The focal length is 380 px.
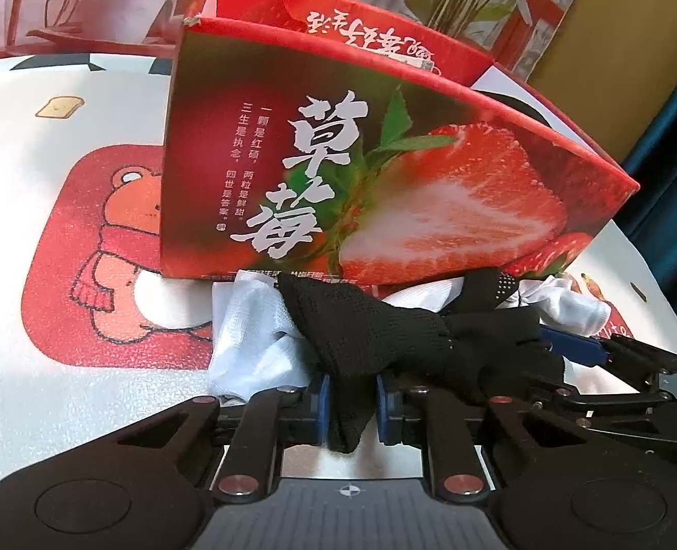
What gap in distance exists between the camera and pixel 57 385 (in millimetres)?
124

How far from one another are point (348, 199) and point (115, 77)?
32.6 cm

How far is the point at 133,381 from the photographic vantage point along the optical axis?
0.142 m

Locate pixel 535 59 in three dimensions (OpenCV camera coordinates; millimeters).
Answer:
(384, -431, 586)

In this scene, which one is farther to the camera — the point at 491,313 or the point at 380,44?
the point at 380,44

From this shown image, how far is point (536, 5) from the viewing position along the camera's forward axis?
0.495 m

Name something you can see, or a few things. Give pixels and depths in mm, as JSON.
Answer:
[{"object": "printed tablecloth", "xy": [51, 320], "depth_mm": 140}, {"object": "black glove", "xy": [383, 340], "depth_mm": 143}]

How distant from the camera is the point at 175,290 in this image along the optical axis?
0.587 ft

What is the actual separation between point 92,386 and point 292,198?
4.68 inches

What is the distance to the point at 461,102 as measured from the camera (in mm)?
136

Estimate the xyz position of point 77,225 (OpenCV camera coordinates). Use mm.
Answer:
(-150, -29, 179)

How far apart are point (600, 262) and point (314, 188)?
0.427m

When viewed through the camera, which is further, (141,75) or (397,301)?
(141,75)

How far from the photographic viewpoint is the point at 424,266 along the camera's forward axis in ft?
0.708

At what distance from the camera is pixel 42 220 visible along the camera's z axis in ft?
0.557

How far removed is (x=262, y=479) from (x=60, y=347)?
13.4cm

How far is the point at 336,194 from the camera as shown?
0.521 feet

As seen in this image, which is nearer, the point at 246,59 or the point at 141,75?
the point at 246,59
